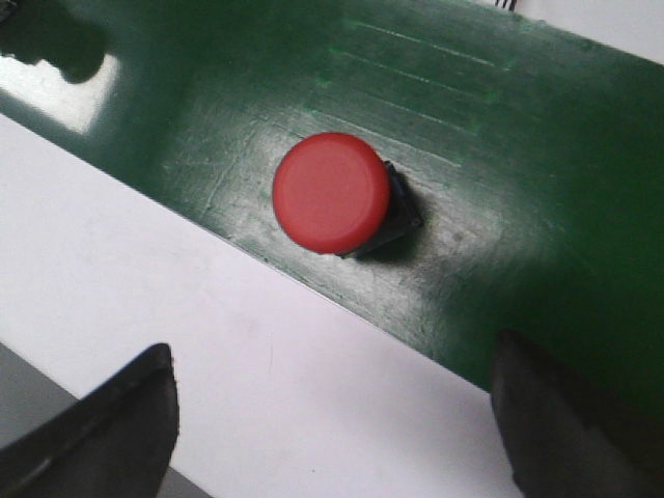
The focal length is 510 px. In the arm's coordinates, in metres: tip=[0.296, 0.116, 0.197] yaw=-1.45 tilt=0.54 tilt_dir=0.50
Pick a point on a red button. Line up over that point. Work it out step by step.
Red button: at (330, 189)
Spot straight below the gripper: (395, 343)
Offset right in the picture ≈ -0.008 m
Offset up in the picture ≈ 0.051 m
Picture right, in the arm's axes = (cos(yaw), sin(yaw)) = (cos(-1.45), sin(-1.45)) = (0.121, -0.993)
Picture up, in the arm's axes = (-sin(yaw), cos(yaw)) = (0.993, 0.121)
Move = offset right * picture right + offset up * picture up = -0.008 * (0.121, -0.993) + 0.051 * (0.993, 0.121) = (0.050, 0.014) m
New position = tip + move = (0.296, 0.116) + (0.050, 0.014) = (0.346, 0.130) m
Distance to move = sqrt(0.050^2 + 0.014^2) = 0.052 m
Lined up to begin with (within 0.02 m)? 0.052 >= 0.02, so no
